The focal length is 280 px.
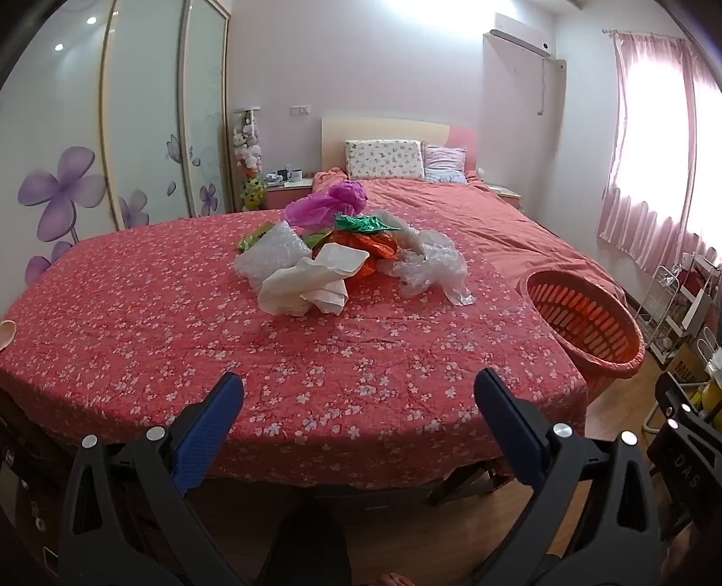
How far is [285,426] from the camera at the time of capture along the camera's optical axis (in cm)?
19.8

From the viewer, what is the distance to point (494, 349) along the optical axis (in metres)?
0.274

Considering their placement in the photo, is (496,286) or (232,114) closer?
(496,286)

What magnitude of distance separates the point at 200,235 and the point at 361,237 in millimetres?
384

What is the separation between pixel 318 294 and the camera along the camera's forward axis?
292 millimetres

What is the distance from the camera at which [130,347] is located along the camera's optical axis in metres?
0.244

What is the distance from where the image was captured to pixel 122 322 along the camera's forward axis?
276 mm

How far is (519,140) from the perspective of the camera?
2.350 meters

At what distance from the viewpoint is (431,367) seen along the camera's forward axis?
25.6 cm

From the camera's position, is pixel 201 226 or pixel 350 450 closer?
pixel 350 450

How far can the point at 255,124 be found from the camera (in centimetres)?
196.1

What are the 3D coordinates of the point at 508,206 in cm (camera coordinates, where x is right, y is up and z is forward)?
(112.6, 66.6, 181.7)

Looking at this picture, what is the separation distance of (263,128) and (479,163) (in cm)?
215.3

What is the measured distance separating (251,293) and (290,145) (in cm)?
236.3

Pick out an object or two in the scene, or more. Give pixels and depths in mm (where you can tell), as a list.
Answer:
- orange plastic bag (376, 250): 355 mm
- clear plastic bag (431, 265)
- green foil wrapper (363, 223): 383 mm
- crumpled white paper bag (299, 289): 282 mm
- magenta plastic bag (329, 203): 434 mm
- red floral cloth (180, 341): 263 mm

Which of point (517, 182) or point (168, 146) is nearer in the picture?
point (168, 146)

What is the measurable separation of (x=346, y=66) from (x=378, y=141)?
0.811 m

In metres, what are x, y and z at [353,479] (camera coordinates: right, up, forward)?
(-0.006, -0.173, 0.219)
